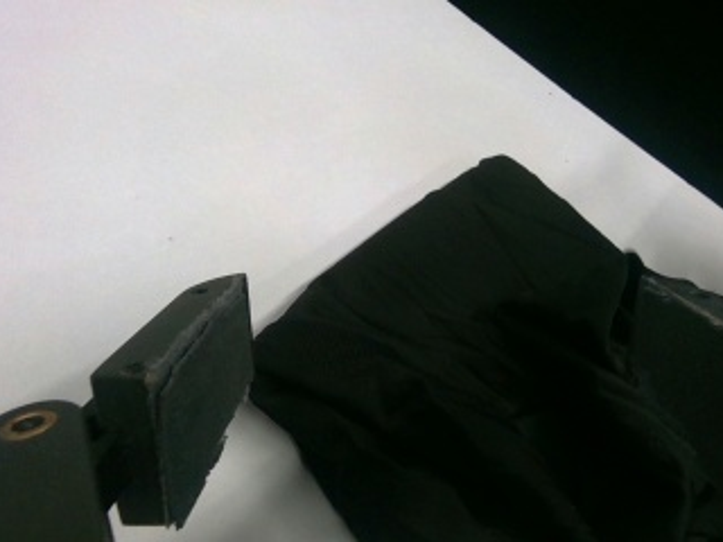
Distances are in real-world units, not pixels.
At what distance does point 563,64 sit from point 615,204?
188mm

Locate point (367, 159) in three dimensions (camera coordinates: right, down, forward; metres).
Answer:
(0.003, -0.056, 0.246)

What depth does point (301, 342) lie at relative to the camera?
0.15m

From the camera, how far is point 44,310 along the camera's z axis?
5.61 inches

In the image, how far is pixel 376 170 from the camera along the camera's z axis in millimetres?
242

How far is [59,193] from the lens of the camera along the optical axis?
0.558ft

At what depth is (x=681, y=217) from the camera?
0.34 m

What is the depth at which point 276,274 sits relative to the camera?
0.18 metres

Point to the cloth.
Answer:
[484, 283]

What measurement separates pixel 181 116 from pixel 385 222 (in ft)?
0.32

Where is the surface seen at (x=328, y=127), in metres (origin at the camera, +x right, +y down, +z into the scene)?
(-0.016, -0.073, 0.250)

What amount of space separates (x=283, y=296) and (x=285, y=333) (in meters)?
0.02

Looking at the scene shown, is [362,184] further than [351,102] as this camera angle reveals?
No

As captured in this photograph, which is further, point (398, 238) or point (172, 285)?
point (398, 238)

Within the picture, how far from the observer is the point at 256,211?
195 mm

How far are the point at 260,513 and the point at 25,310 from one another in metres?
0.09

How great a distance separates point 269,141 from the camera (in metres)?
0.23

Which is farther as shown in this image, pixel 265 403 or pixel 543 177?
pixel 543 177
